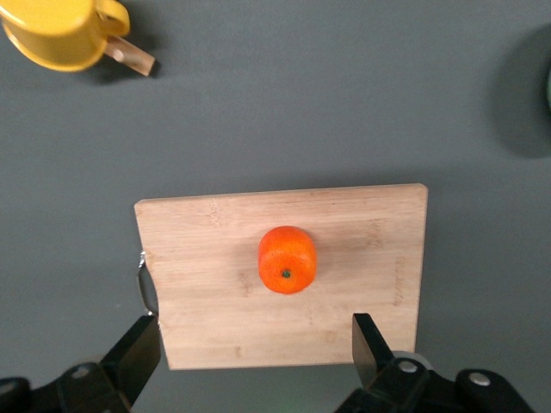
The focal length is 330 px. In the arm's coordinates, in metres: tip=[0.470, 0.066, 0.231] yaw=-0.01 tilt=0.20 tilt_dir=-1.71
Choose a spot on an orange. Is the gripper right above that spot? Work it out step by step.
Orange: pixel (287, 255)
Going straight down, the gripper lands at: (273, 208)
Gap right in the image ≈ 0.015 m
Gap up in the image ≈ -0.035 m
Image right, in the arm's axes = (cos(yaw), sin(yaw)) = (cos(-0.01), sin(-0.01)) = (1.000, -0.010)
Image up, in the arm's axes = (-sin(yaw), cos(yaw)) = (0.010, 1.000)
Move = gap right × image right + gap up × image up = 0.015 × (1.000, -0.010) + (-0.035) × (0.010, 1.000) = (0.015, -0.035) m
Goal = tip + move = (0.470, 0.066) + (0.015, -0.035) = (0.485, 0.031) m
Distance to move = √(0.015² + (-0.035)²) = 0.038 m
Lined up (within 0.02 m)? 0.038 ≥ 0.02, so no
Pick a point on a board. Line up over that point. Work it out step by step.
Board: pixel (220, 320)
Going straight down, the gripper lands at: (273, 208)
Gap right in the image ≈ -0.072 m
Gap up in the image ≈ -0.150 m
Image right, in the arm's axes = (cos(yaw), sin(yaw)) = (cos(-0.01), sin(-0.01)) = (1.000, -0.010)
Image up, in the arm's axes = (-sin(yaw), cos(yaw)) = (0.010, 1.000)
Move = gap right × image right + gap up × image up = -0.072 × (1.000, -0.010) + (-0.150) × (0.010, 1.000) = (-0.073, -0.149) m
Goal = tip + move = (0.470, 0.066) + (-0.073, -0.149) = (0.397, -0.083) m
Distance to move = √((-0.073)² + (-0.149)²) = 0.166 m
Lined up before the move (within 0.02 m)? 0.166 ≥ 0.02, so no
